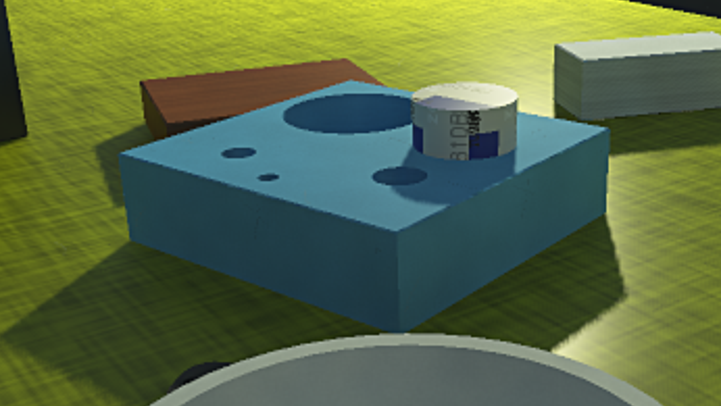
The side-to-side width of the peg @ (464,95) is 0.032 meters.
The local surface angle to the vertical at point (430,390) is 32 deg.
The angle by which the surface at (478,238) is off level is 90 deg.
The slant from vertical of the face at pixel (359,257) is 0 deg.
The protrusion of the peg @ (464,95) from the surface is 0.015 meters.
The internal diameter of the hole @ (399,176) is 0.016 meters.
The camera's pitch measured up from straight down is 69 deg.
